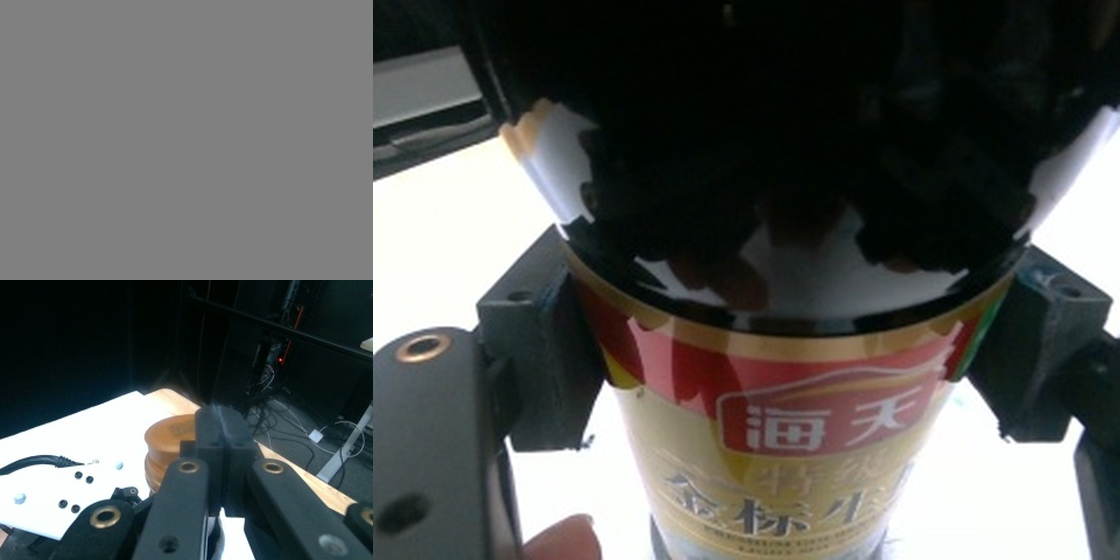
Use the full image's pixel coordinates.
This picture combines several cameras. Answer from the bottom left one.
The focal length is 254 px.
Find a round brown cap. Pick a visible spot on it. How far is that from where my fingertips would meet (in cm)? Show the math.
Where the fingertips would meet: pixel (215, 434), depth ~ 11.2 cm
Round brown cap: pixel (170, 442), depth ~ 11.1 cm
Forward = object depth - fingertip depth = 11.1 - 11.2 = -0.1 cm
Right of the fingertips ~ -2.0 cm
Down from the fingertips ~ 0.3 cm
Straight-line distance = sqrt(forward**2 + right**2 + down**2) = sqrt((-0.1)**2 + (-2.0)**2 + 0.3**2) = 2.0 cm
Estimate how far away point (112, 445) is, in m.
0.451
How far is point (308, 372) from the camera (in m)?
1.802
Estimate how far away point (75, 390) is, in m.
1.124
